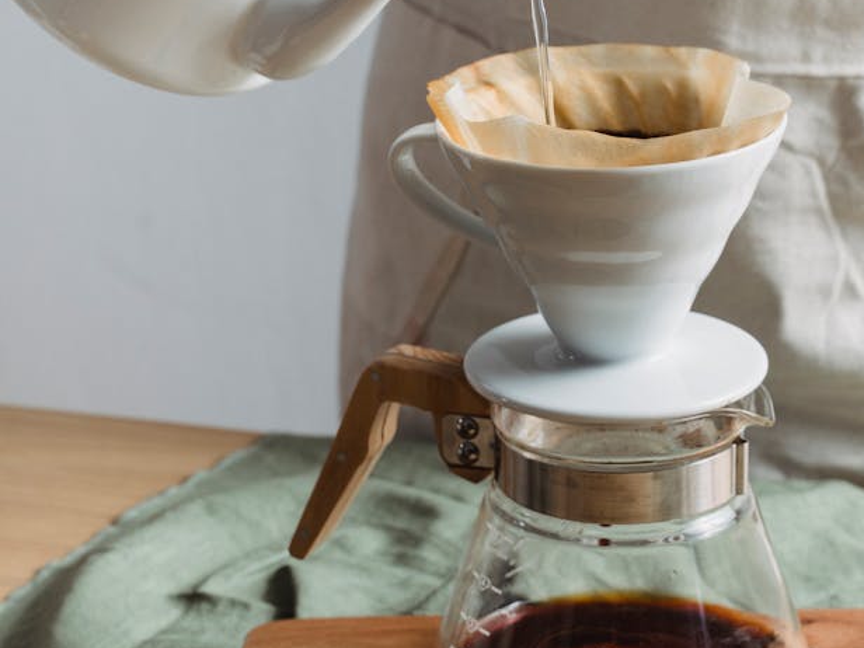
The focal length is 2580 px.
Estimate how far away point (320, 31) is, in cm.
82.9
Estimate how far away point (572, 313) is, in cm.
85.7
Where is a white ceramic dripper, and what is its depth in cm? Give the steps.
Pixel: (598, 234)
Edges: (400, 184), (718, 257)
Apparent size = √((718 - 400)² + (257 - 184)²) = 326 px
Real size ≈ 10.6 cm
Distance = focal length × real size / apparent size = 2580 × 10.6 / 326 = 83.9 cm
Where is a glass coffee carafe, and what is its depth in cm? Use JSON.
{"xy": [591, 556], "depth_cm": 87.7}
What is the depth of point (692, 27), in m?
1.122
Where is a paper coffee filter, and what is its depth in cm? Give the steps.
Pixel: (608, 105)
Edges: (431, 108), (787, 105)
Apparent size = √((787 - 431)² + (108 - 105)²) = 356 px
Real size ≈ 12.1 cm
Distance = focal length × real size / apparent size = 2580 × 12.1 / 356 = 87.7 cm
